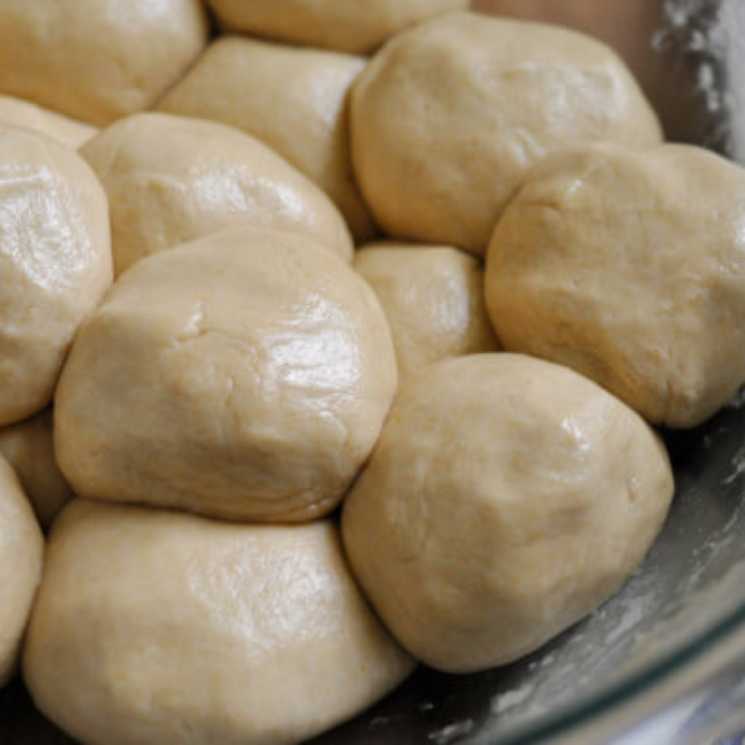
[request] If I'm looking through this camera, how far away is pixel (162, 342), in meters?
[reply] Looks like 0.279 m.
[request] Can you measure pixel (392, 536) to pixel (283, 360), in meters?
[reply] Straight line: 0.032 m.
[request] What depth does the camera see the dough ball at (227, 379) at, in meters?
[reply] The dough ball at (227, 379) sits about 0.278 m away.
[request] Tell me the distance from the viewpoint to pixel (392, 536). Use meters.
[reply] The camera is 0.281 m from pixel (392, 536).
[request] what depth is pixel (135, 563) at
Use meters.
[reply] Estimated at 0.278 m.
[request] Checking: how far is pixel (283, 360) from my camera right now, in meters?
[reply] 0.282 m or so.
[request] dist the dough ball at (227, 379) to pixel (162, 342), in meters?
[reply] I'd say 0.012 m.
